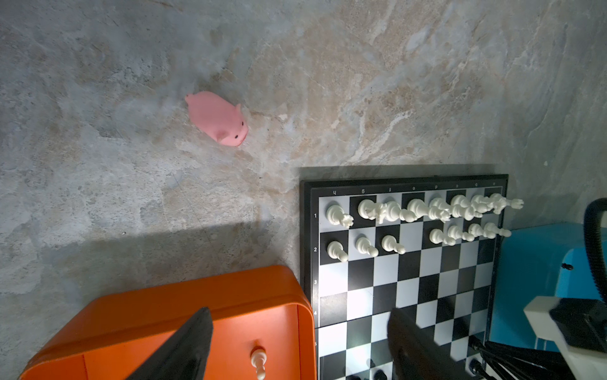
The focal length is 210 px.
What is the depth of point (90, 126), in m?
0.161
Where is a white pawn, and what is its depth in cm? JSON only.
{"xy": [390, 246], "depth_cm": 22.3}
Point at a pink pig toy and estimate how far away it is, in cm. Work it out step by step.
Location: (216, 116)
Endpoints: (208, 135), (222, 99)
Size in pixels = √((222 − 208)² + (135 − 99)²) = 39 px
Actual size ≈ 2.8 cm
Distance = focal length × actual size ÷ size in pixels = 210 × 2.8 ÷ 39 = 15.1 cm
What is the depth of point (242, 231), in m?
0.204
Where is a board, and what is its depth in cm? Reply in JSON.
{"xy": [437, 281], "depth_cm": 26.3}
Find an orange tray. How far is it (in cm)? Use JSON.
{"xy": [258, 304], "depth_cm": 16.0}
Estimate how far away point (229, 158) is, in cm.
19.3
